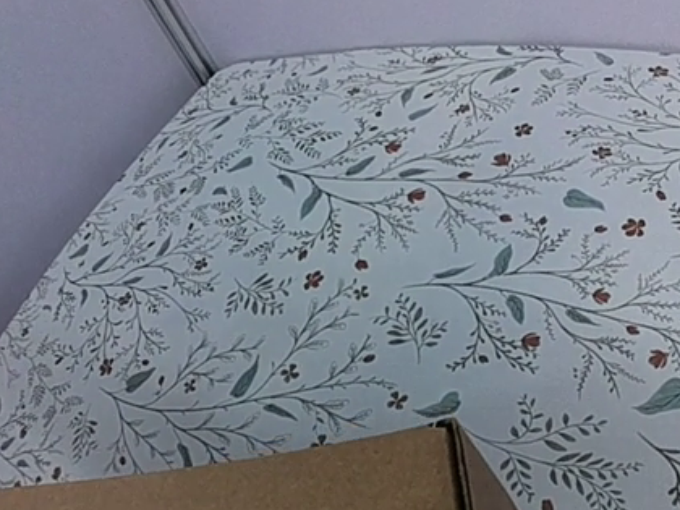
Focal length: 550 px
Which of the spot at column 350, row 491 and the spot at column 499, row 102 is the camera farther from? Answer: spot at column 499, row 102
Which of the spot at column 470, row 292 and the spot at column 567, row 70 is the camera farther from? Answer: spot at column 567, row 70
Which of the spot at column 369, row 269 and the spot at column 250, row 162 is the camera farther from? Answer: spot at column 250, row 162
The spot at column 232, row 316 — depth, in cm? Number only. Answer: 43.1
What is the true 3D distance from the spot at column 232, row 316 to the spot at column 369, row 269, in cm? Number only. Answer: 11.7
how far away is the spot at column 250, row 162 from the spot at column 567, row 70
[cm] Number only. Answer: 33.1
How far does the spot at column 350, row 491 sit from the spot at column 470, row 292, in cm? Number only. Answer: 26.1
